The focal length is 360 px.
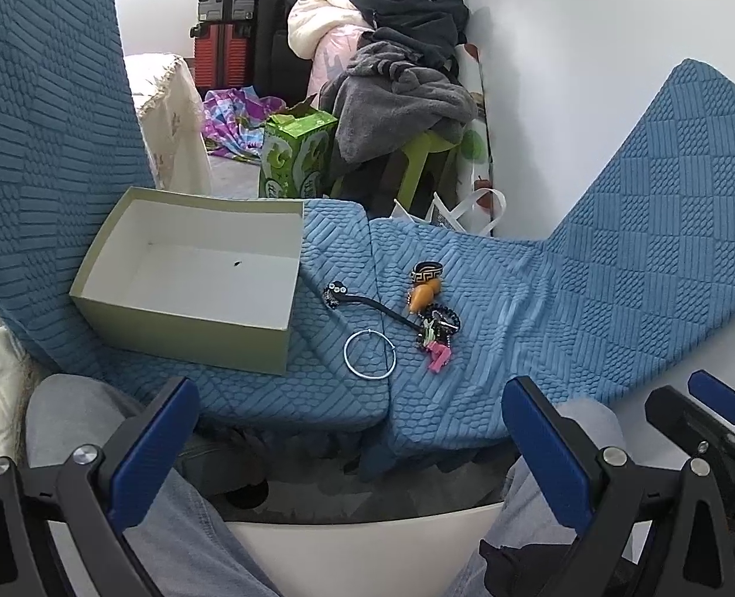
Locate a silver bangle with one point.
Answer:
[369,352]

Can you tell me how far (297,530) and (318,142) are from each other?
2.902ft

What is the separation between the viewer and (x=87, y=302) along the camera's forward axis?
0.28 m

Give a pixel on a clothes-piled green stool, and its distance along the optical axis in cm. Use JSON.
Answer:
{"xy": [414, 172], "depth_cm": 84.0}

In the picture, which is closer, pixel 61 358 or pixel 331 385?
pixel 61 358

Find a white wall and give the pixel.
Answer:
(589, 6)

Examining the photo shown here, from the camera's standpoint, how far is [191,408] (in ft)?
0.33

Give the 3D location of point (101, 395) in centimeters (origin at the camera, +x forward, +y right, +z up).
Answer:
(25.1, -23.7, -9.3)

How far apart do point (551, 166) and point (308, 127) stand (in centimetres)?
60.6

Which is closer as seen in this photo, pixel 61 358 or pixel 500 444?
pixel 61 358

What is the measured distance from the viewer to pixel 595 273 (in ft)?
1.74

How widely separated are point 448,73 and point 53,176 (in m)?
0.93

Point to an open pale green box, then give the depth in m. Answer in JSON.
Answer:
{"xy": [191, 276], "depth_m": 0.443}

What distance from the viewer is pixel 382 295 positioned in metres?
0.49

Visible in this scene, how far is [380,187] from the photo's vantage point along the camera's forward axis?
102.5 cm

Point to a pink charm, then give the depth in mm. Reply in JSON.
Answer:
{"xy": [440, 357], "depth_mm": 442}

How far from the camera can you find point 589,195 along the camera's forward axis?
1.763 feet

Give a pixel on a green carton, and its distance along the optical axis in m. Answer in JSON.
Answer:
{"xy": [296, 159], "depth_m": 0.858}

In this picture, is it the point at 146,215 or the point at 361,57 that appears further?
the point at 361,57

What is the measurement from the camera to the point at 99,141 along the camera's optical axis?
309 millimetres

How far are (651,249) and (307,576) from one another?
61.5 cm

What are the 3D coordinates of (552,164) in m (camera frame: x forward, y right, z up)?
(0.713, 0.432, 0.299)

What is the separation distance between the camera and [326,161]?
100.5 centimetres
